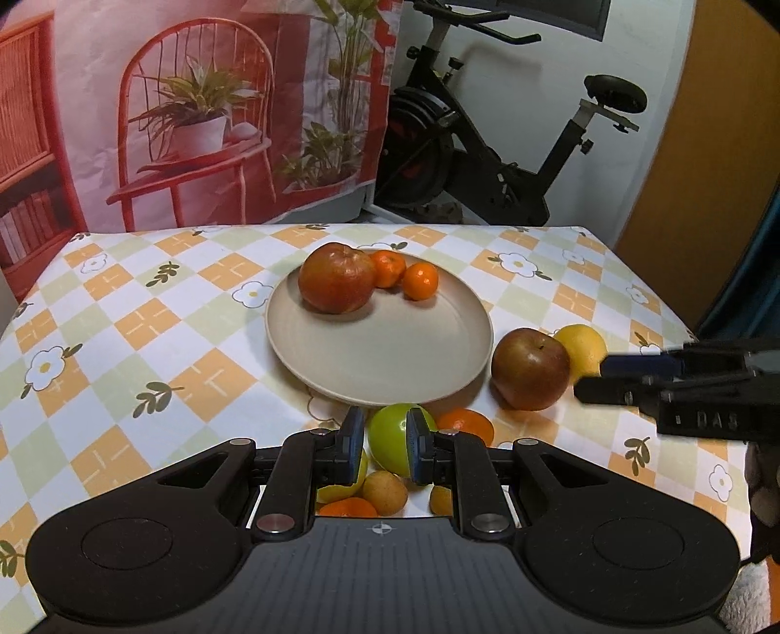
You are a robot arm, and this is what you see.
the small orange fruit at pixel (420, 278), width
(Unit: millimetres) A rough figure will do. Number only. 35
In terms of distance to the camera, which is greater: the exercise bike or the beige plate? exercise bike
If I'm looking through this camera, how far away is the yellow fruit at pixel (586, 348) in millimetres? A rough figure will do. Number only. 278
